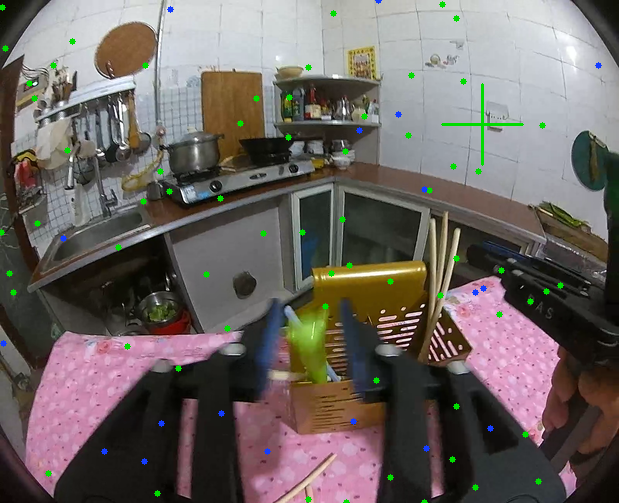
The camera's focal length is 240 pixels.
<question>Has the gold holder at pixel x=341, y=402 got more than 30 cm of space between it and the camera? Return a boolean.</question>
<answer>false</answer>
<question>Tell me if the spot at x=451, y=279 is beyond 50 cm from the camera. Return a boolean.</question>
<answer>true</answer>
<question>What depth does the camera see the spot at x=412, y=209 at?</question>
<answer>101.7 cm.</answer>
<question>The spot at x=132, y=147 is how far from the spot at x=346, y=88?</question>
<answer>About 143.7 cm, straight-line.</answer>
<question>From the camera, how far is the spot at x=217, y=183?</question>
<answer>89.2 cm, roughly.</answer>
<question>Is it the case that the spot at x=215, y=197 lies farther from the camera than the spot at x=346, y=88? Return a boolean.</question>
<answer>false</answer>
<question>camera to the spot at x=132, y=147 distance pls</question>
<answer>The camera is 87.1 cm from the spot at x=132, y=147.</answer>
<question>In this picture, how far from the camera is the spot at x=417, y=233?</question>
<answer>Maybe 104.9 cm.</answer>
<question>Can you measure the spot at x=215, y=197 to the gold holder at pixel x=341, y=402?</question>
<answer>Roughly 95.0 cm in a straight line.</answer>
